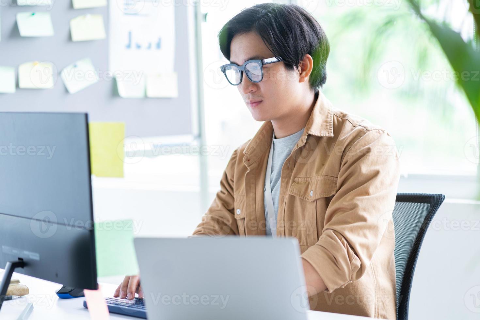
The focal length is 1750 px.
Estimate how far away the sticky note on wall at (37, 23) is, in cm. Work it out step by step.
Edges: (16, 24), (52, 24)
Physical size ~ 8.8 cm
Size in the image = 52 - 16 = 36 px
Depth = focal length * physical size / size in the image = 1750 * 8.8 / 36 = 427.8 cm
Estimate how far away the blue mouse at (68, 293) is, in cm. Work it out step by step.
Edges: (55, 292), (83, 292)
Physical size ~ 6.3 cm
Size in the image = 83 - 55 = 28 px
Depth = focal length * physical size / size in the image = 1750 * 6.3 / 28 = 393.8 cm
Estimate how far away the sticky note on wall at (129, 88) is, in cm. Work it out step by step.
Edges: (116, 87), (145, 87)
Physical size ~ 7.4 cm
Size in the image = 145 - 116 = 29 px
Depth = focal length * physical size / size in the image = 1750 * 7.4 / 29 = 446.6 cm
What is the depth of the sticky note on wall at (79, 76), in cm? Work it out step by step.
Edges: (63, 83), (94, 67)
Physical size ~ 8.8 cm
Size in the image = sqrt((94 - 63)**2 + (83 - 67)**2) = 35 px
Depth = focal length * physical size / size in the image = 1750 * 8.8 / 35 = 440.0 cm
